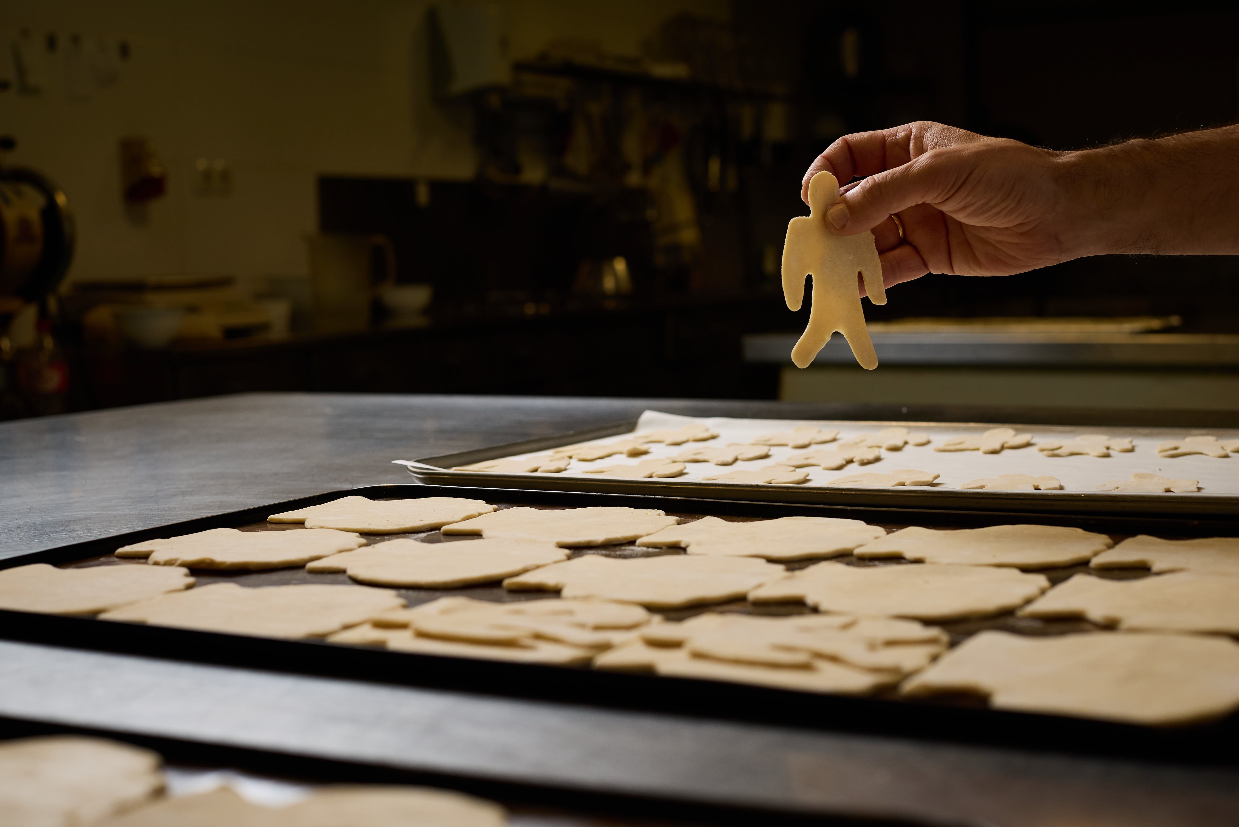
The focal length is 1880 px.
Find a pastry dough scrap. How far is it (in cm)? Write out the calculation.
Pixel: (905, 589)
Edges: (753, 589), (1048, 587)
Apparent span = √((1048 - 753)² + (589 - 587)²) = 295 px
Actual span ≈ 12.3 cm
Depth = focal length × actual span / apparent span = 1880 × 12.3 / 295 = 78.4 cm
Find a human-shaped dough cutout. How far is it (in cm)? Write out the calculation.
Pixel: (830, 277)
Edges: (815, 175), (865, 368)
Apparent span = √((865 - 815)² + (368 - 175)²) = 199 px
Actual span ≈ 12.2 cm
Depth = focal length × actual span / apparent span = 1880 × 12.2 / 199 = 115.3 cm
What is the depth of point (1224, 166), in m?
1.11
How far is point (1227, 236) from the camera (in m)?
1.12
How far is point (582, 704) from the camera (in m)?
0.69
